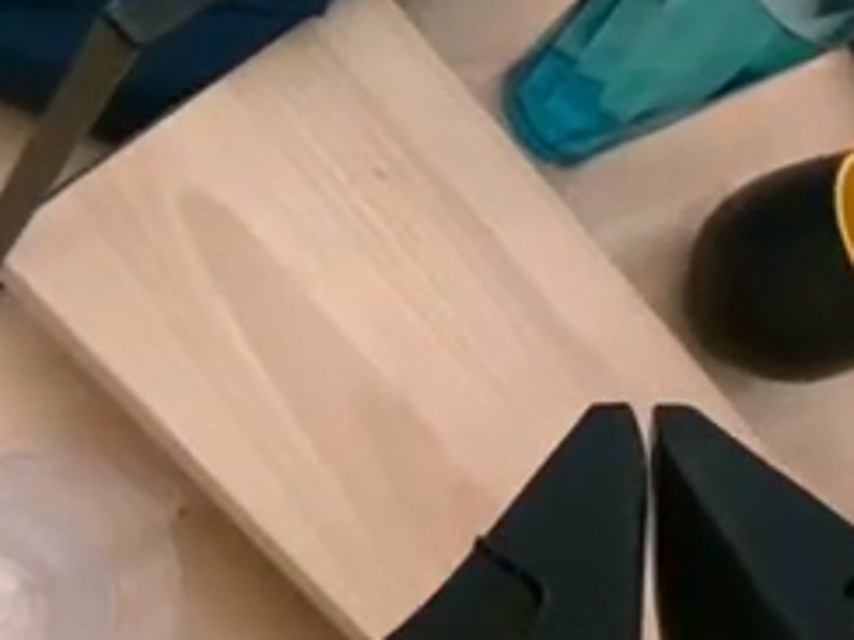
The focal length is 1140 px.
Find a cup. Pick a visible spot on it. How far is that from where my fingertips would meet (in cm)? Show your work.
Where the fingertips would meet: at (650, 464), depth ≈ 11.0 cm
Cup: at (820, 285), depth ≈ 50.9 cm
Forward = object depth - fingertip depth = 50.9 - 11.0 = 39.9 cm
Right of the fingertips ≈ 11.3 cm
Down from the fingertips ≈ -1.1 cm
Straight-line distance = √(forward² + right² + down²) = √(39.9² + 11.3² + (-1.1)²) = 41.5 cm
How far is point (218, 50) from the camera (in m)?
0.400
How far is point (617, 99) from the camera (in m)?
0.504
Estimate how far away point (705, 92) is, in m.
0.485
